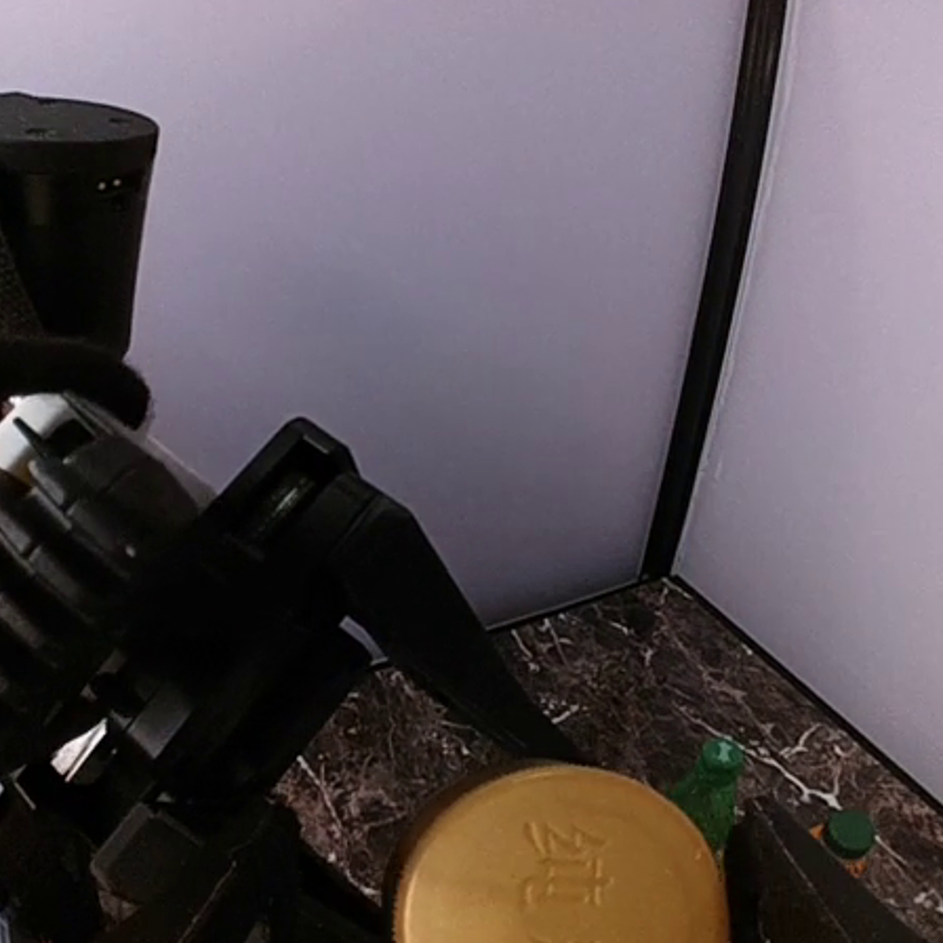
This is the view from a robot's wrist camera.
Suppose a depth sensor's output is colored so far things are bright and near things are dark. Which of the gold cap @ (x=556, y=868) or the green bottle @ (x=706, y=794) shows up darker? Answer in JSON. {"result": "the gold cap"}
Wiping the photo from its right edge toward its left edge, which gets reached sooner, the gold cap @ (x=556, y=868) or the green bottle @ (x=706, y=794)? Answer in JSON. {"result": "the green bottle"}
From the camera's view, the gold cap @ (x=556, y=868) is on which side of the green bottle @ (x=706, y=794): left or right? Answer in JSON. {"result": "left"}
